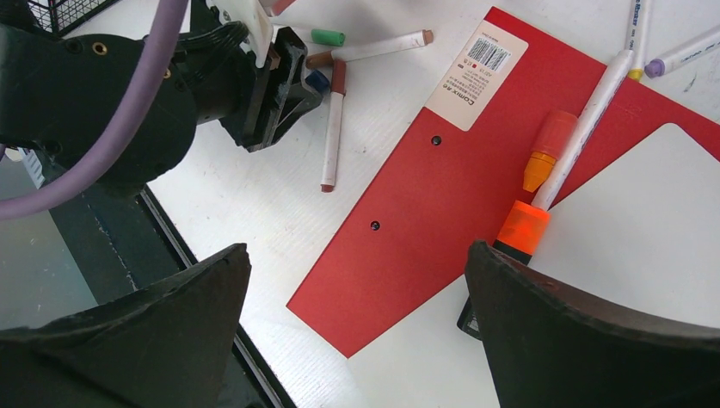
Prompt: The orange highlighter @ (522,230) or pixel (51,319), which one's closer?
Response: The orange highlighter @ (522,230) is the nearer one.

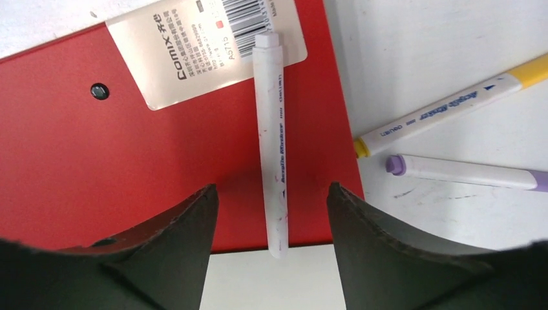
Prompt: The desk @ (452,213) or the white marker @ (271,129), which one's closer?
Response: The white marker is the nearer one.

